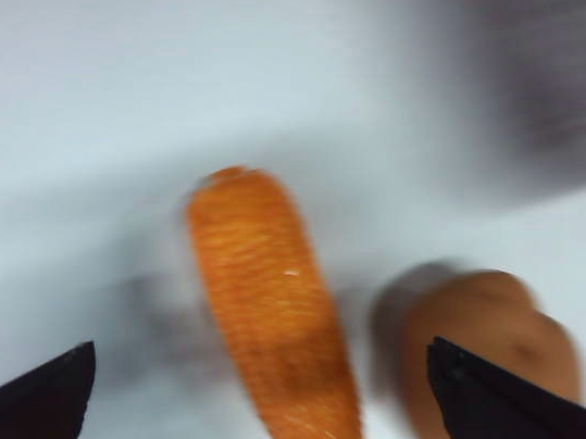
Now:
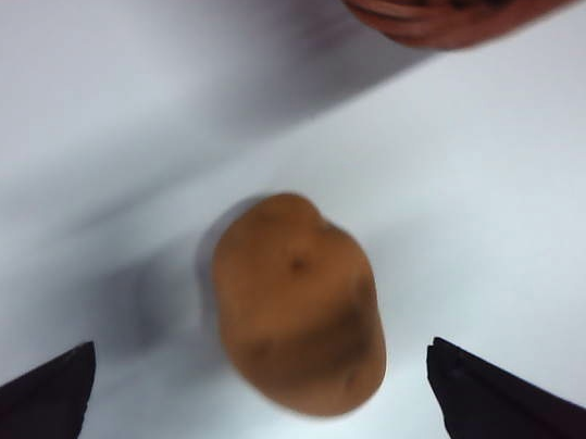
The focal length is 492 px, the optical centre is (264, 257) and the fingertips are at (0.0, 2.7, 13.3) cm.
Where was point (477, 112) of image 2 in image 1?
out of view
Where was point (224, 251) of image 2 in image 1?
[427, 316]
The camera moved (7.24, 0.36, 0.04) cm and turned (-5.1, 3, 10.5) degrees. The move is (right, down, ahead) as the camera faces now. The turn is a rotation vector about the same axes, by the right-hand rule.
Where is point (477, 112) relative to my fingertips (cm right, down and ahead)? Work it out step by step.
In image 1: out of view, so can't triangulate
Depth by eye ≈ 26.3 cm
Right of the camera = (x - centre x) · depth / focal length = (477 - 264) · 26.3 / 492 = 11.4 cm
Down from the camera = (y - centre y) · depth / focal length = (112 - 257) · 26.3 / 492 = -7.8 cm
Offset = (right, down, depth) - fingertips = (11.4, -7.8, 26.3) - (0.0, 2.7, 13.3) = (11.4, -10.5, 13.0) cm
Between the fingers? no
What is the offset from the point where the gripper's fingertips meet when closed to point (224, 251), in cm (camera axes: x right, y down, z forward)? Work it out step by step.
In image 1: (427, 316)
Lens distortion: small
Corrected for the turn = (427, 316) rotated by (5.1, -3, -10.5) degrees = (402, 244)
Parallax in x = 402 - 224 = 178 px
Pixels from centre = 402 - 264 = 138 px
Depth = (focal length · move right - pixels from centre · move ahead) / parallax = (492 · 7.24 - 138 · 0.04) / 178 = (3562.08 - 5.52) / 178 = 3556.56 / 178 = 20.0 cm
Right of the camera = (x - centre x) · depth / focal length = (224 - 264) · 20.0 / 492 = -1.6 cm
Down from the camera = (y - centre y) · depth / focal length = (251 - 257) · 20.0 / 492 = -0.2 cm
Offset = (right, down, depth) - fingertips = (-1.6, -0.2, 20.0) - (0.0, 2.7, 13.3) = (-1.6, -2.9, 6.7) cm
Between the fingers? no
